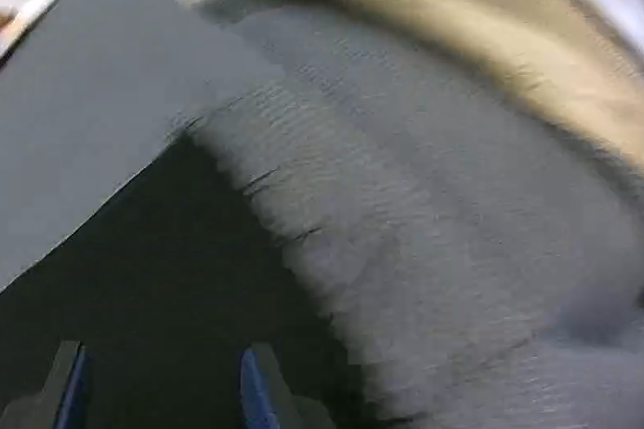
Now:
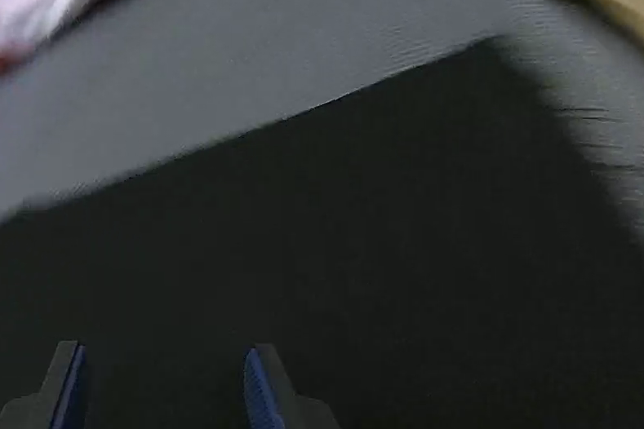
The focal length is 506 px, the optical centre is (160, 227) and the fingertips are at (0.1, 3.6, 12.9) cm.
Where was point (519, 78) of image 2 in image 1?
[214, 160]
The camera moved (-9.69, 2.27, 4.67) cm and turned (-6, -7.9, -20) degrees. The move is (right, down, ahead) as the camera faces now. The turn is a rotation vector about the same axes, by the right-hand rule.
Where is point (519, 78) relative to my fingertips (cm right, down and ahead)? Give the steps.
In image 1: (214, 160)
Lens distortion: too large to triangulate
Depth: about 17.7 cm
Right of the camera: about 16.1 cm
Down from the camera: about -6.7 cm
From the fingertips = (right, down, depth) - fingertips = (16.1, -6.7, 17.7) - (0.1, 3.6, 12.9) = (16.0, -10.3, 4.8) cm
Between the fingers? no
